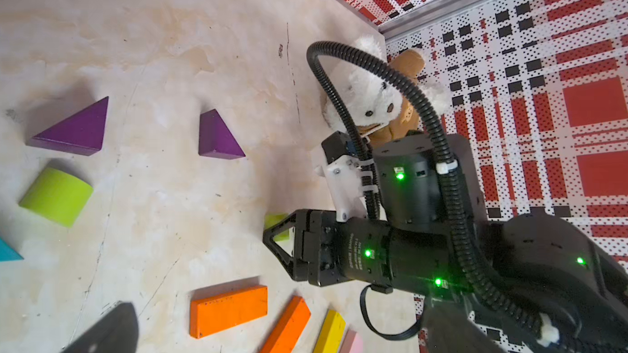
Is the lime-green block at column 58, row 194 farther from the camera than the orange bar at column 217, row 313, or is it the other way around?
the orange bar
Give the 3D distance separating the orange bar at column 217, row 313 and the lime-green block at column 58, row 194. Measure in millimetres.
about 174 mm
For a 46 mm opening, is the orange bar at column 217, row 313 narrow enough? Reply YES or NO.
YES
